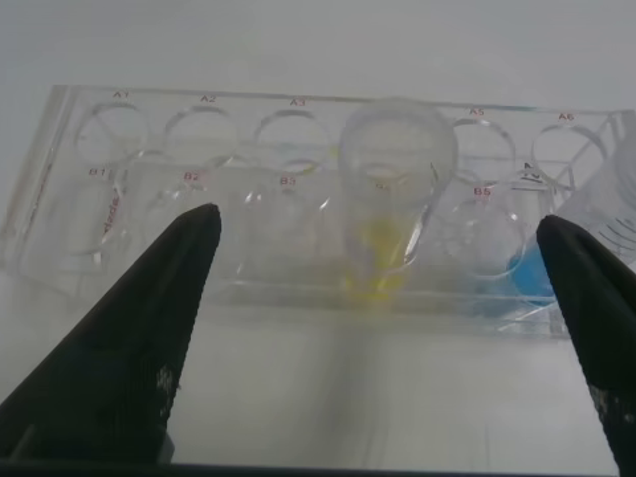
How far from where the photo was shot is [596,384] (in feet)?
0.270

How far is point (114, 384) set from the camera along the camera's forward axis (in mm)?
67

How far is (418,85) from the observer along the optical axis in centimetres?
26.8

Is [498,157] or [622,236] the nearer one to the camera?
[622,236]

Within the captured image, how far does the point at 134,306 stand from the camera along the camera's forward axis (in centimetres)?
8.0

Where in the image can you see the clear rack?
(121, 199)

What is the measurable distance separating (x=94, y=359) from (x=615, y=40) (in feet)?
1.143

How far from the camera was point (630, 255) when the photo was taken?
0.423ft

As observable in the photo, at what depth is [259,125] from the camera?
10.23 inches

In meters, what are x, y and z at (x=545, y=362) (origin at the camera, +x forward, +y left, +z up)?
(0.201, -0.110, -0.060)

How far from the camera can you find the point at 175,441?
0.641ft

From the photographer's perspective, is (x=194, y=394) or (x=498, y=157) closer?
(x=194, y=394)

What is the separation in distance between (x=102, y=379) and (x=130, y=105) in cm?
24.1

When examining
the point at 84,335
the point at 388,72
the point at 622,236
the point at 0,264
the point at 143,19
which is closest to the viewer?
the point at 84,335

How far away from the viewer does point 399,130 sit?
118 millimetres

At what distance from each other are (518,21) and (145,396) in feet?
1.052

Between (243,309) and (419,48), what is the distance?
201mm

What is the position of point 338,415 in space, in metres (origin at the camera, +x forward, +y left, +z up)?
(0.196, -0.010, -0.081)
